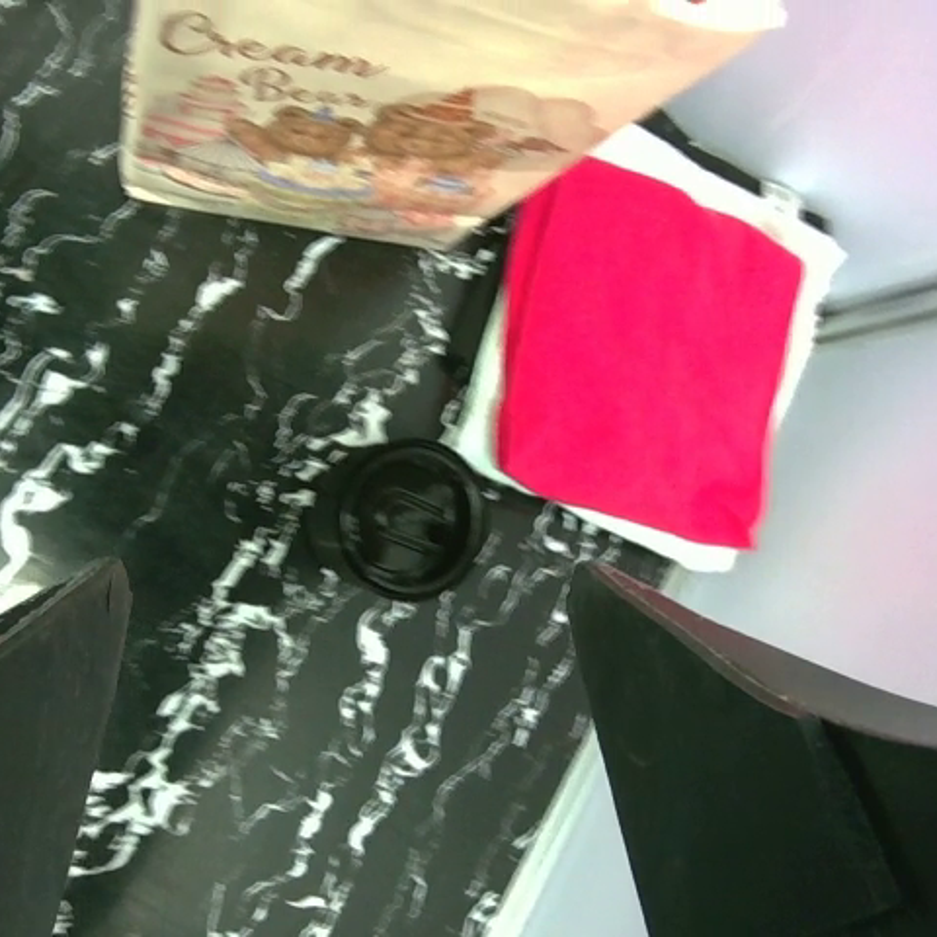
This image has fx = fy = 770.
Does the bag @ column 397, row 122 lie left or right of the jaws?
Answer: Right.
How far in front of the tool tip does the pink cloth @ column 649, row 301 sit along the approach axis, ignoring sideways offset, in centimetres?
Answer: About 33.3 centimetres along the axis.
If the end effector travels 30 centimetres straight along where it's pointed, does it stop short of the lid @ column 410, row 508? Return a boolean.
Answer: false
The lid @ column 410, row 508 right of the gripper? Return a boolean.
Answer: true
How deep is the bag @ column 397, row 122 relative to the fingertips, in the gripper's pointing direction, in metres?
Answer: Estimated 0.265 metres.
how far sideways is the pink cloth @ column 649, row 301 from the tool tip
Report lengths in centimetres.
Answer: 19.8 centimetres right, roughly.
